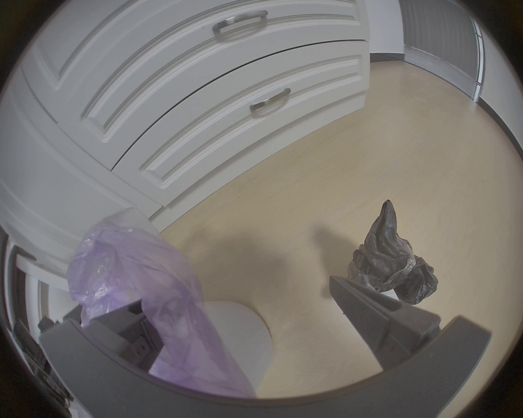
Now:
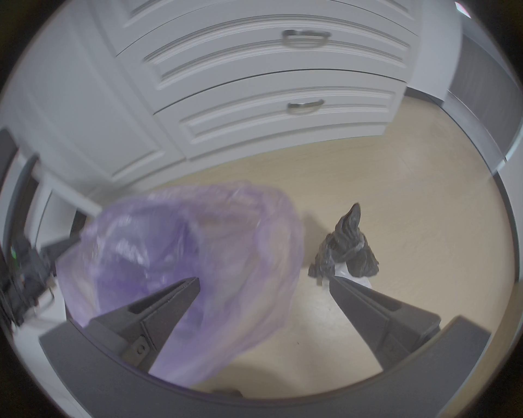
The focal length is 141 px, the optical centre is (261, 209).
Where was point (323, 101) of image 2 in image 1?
[289, 90]
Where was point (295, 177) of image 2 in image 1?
[289, 187]
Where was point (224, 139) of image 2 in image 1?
[195, 172]
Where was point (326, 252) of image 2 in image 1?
[360, 279]
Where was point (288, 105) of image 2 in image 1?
[252, 108]
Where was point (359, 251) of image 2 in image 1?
[412, 271]
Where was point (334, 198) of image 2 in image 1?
[344, 196]
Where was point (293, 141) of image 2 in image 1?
[273, 148]
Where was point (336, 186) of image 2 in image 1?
[339, 180]
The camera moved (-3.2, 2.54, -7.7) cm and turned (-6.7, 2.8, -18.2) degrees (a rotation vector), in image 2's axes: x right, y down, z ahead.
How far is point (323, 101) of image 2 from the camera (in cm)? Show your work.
Same point in image 1: (289, 90)
Lens distortion: too large to triangulate
Depth ≈ 32.2 cm
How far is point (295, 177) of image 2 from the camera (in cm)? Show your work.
Same point in image 1: (289, 187)
Lens distortion: small
With the camera's turn undone = (289, 187) rotated by (6.7, -2.8, 18.2) degrees = (291, 179)
Parallax in x = 291 − 295 = -4 px, too small to triangulate
Depth ≈ 42.9 cm
